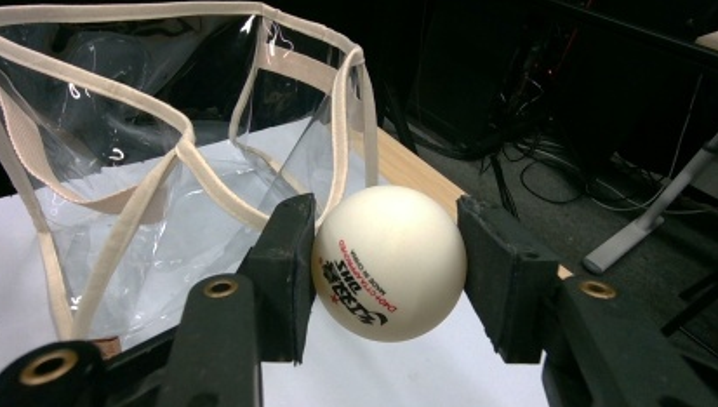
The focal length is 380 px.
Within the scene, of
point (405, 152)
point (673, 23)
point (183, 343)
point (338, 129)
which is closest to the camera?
point (183, 343)

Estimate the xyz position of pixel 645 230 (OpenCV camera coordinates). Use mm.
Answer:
(1049, 98, 1380)

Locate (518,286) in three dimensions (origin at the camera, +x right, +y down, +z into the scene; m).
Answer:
(0.031, 0.016, 0.073)

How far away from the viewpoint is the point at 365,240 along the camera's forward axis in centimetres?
8.5

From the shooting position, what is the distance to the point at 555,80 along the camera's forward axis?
1703mm

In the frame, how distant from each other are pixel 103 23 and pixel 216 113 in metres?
0.14

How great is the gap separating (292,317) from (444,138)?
1692mm

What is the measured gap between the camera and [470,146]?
1623 mm

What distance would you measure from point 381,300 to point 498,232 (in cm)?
2.9

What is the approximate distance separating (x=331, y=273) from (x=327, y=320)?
0.839 ft

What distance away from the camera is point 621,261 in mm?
1305

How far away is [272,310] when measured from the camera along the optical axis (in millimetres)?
75

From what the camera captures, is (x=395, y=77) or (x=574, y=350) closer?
(x=574, y=350)

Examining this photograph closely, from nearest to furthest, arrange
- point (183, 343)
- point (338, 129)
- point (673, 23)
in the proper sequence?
point (183, 343) < point (338, 129) < point (673, 23)

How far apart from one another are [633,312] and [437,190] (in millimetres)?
455

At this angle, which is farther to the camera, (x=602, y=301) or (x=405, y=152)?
(x=405, y=152)

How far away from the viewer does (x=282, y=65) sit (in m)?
0.38

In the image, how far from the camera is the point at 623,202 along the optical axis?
4.963 ft

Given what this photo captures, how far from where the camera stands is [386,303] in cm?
8.3

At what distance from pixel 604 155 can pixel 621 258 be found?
1.245 feet

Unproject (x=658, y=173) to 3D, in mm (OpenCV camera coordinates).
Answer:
(1217, -124, 1536)

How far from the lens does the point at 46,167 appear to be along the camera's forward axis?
23.8cm

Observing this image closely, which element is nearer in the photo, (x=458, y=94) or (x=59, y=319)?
(x=59, y=319)
